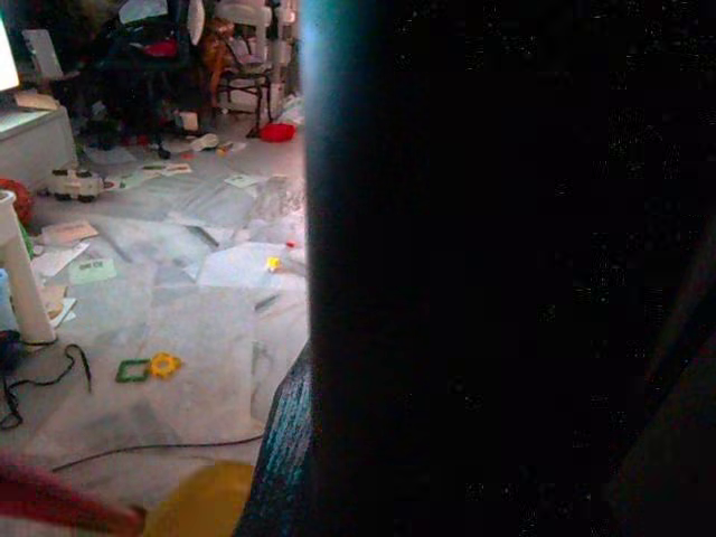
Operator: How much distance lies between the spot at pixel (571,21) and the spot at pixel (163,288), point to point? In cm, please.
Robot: 145.0 cm
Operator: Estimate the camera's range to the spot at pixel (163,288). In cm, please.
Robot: 136.3 cm
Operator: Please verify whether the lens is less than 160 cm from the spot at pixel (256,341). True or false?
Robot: true
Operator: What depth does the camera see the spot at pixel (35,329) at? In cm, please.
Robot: 109.2 cm
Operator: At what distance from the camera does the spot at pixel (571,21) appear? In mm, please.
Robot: 51 mm
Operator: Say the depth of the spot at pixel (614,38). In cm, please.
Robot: 5.2 cm
